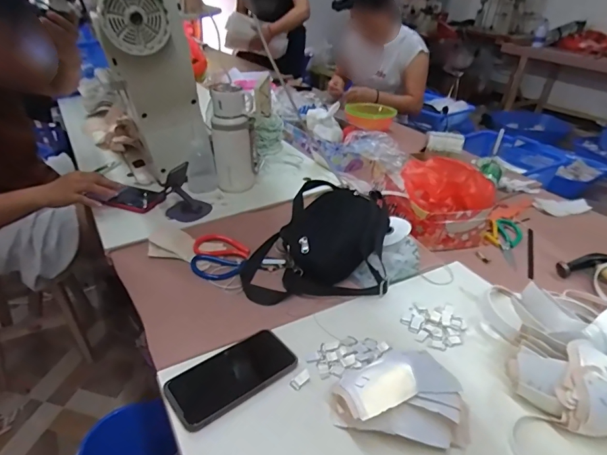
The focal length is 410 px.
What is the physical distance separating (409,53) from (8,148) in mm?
1413

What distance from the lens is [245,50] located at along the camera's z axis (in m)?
2.235

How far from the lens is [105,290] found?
5.452ft

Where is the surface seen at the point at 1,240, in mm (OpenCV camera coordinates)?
(-738, 31, 1011)

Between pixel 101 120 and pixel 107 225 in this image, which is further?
pixel 101 120

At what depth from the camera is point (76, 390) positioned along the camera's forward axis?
1321mm

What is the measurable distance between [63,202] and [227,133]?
1.136 feet

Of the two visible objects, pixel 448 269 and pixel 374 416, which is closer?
pixel 374 416

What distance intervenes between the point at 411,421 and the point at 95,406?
1.186 metres

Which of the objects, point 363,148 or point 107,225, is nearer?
point 107,225

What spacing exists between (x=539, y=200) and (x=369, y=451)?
0.945 meters

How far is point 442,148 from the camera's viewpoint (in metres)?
1.280

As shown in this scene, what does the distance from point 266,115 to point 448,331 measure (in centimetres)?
70.2

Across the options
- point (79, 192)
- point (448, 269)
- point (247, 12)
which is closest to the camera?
point (448, 269)

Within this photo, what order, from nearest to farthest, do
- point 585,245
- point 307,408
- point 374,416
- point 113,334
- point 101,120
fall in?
point 374,416 → point 307,408 → point 585,245 → point 101,120 → point 113,334

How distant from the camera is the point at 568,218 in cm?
105.1

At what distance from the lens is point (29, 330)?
4.292ft

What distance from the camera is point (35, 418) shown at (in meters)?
1.234

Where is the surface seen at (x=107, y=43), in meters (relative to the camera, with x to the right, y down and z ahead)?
(-0.339, -0.318, 0.716)

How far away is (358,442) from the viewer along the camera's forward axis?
45.5 centimetres

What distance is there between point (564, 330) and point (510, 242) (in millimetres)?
507

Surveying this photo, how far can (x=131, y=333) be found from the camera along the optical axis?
1456 millimetres

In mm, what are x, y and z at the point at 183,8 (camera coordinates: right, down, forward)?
(-237, -432, 816)
